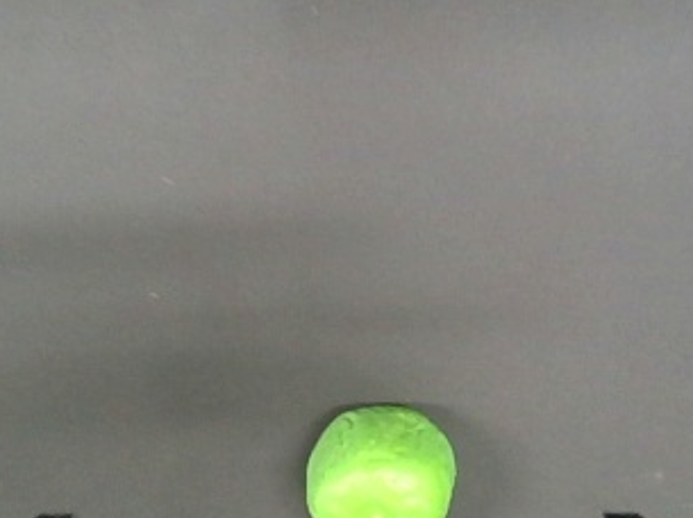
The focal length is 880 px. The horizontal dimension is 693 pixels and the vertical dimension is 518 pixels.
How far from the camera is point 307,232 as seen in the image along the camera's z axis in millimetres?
464

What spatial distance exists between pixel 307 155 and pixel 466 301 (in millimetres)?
113

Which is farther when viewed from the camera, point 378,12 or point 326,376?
point 326,376

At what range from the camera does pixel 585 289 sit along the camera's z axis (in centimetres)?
45.9

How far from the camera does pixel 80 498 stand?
516 mm

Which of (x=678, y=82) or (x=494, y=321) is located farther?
(x=494, y=321)

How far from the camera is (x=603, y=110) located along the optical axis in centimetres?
43.5

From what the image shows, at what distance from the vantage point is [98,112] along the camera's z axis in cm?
45.7

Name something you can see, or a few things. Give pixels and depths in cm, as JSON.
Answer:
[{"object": "apple", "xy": [382, 482], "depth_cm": 42.3}]

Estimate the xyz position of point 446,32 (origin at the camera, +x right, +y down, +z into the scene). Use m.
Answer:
(0.050, -0.112, 0.432)

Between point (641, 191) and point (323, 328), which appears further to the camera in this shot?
point (323, 328)

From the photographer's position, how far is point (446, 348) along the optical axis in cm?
47.4

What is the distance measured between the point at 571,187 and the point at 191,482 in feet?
0.88

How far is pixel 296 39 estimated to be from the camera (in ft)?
1.44

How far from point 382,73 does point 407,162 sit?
0.153 feet

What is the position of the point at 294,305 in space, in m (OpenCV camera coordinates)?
(-0.028, 0.025, 0.475)

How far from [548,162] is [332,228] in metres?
0.12

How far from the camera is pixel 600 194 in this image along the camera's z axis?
44.5cm
